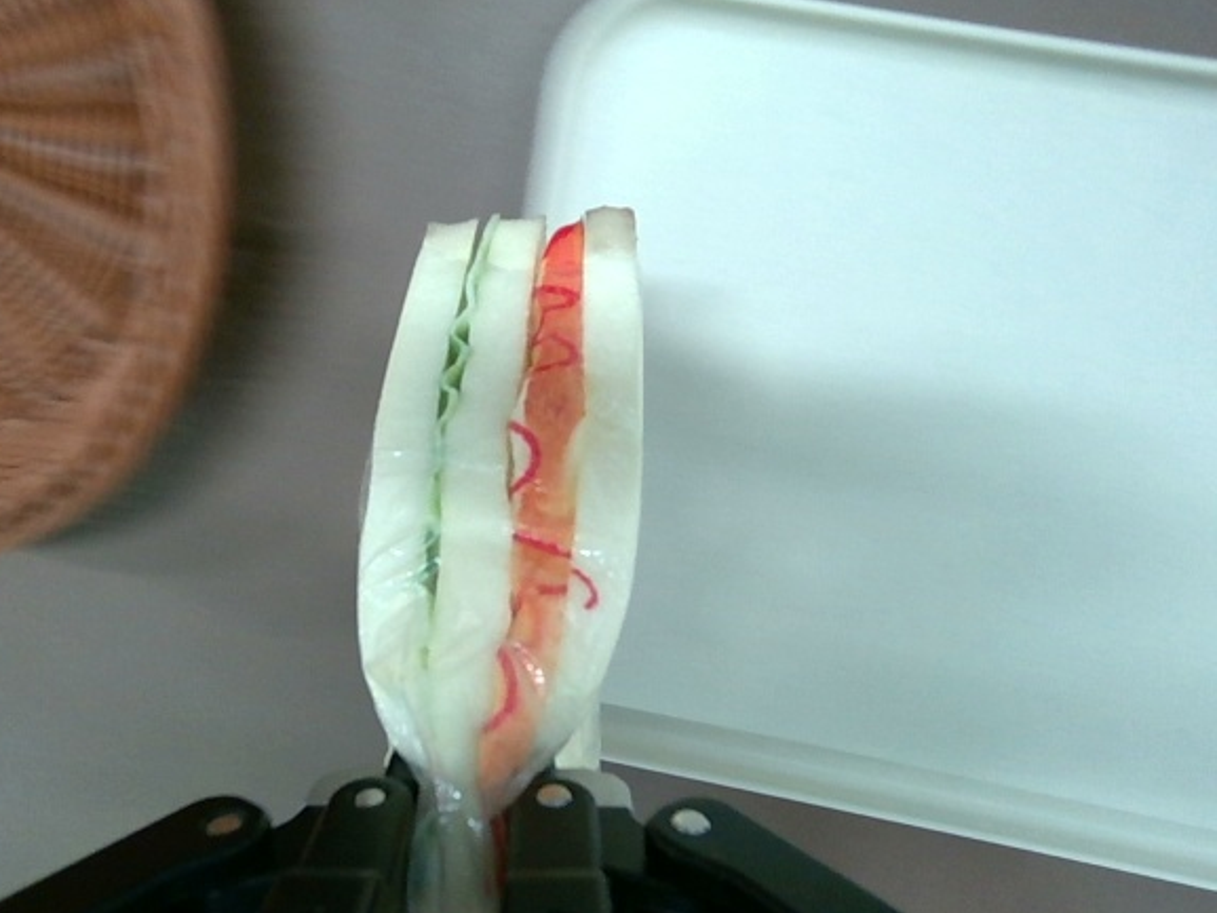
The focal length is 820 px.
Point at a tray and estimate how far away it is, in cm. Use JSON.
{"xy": [924, 606], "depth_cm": 29.1}
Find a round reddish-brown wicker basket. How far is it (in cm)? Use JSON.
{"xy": [47, 133], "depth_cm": 26.4}
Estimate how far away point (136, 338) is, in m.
0.239
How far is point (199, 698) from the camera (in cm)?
34.8
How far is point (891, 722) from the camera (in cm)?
30.8
